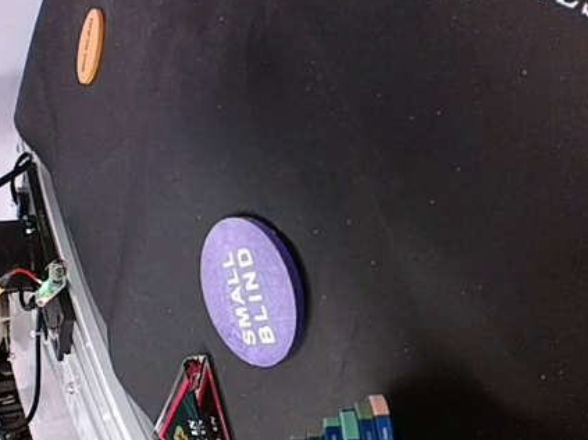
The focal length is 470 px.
Q1. Depth to pixel (528, 432), please. Use mm. Just the number.
A1. 79

Q2. Which one is less deep in the scene, pixel (445, 34) or pixel (228, 303)?
A2. pixel (445, 34)

Q3. What's the distance from my viewpoint to pixel (544, 171)? Use mm. Just the number.
A3. 77

Q4. Okay, pixel (231, 64) versus pixel (153, 378): which one's closer to the camera?
A4. pixel (231, 64)

Q5. i need the depth for pixel (392, 254)
Use mm. Just the number.
A5. 104

Q6. How far are pixel (528, 432) and pixel (231, 64) from each other? Use mm. Just the number.
A6. 135

Q7. What is the Euclidean distance between pixel (544, 171) and pixel (392, 254)? Use mm. Just the number.
A7. 39

